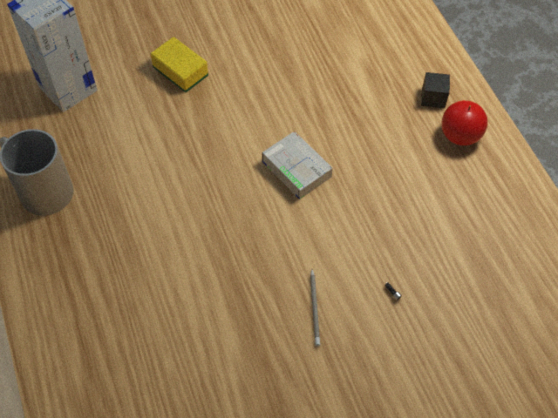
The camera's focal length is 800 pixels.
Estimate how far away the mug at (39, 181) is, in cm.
122.7
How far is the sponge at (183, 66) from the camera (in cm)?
140.0
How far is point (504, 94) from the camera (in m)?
2.27
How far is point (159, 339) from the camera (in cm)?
114.8
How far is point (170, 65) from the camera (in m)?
1.37
